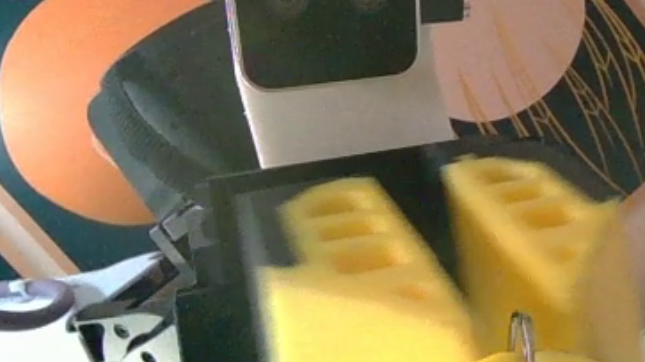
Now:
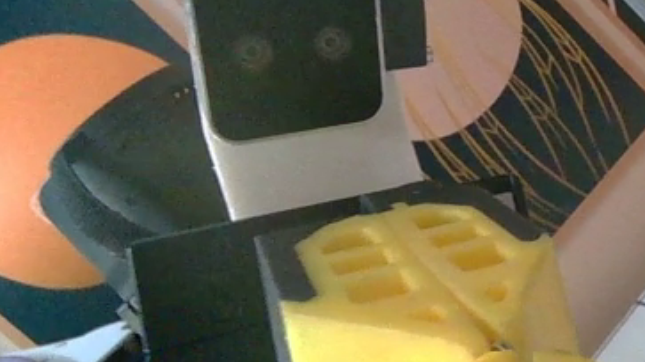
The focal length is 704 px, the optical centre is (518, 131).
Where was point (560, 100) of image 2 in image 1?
[614, 97]
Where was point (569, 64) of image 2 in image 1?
[627, 63]
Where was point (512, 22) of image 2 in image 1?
[575, 14]
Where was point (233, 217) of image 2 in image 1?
moved
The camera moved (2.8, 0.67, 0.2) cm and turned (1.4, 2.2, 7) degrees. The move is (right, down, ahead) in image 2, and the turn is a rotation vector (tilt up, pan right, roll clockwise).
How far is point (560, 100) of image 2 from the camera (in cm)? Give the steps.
Same point in image 1: (614, 97)
Lens distortion: small
Corrected for the turn = (614, 97) rotated by (-1.4, -2.2, -7) degrees = (583, 105)
Parallax in x = 583 - 560 = 23 px
Pixels from centre = 583 - 518 = 65 px
Depth = (focal length * move right - pixels from centre * move ahead) / parallax = (704 * 2.8 - 65 * 0.2) / 23 = (1971.2 - 13) / 23 = 1958.2 / 23 = 85.1 cm
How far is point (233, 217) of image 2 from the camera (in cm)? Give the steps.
Same point in image 1: it moved, so can't triangulate
Depth ~ 17.0 cm
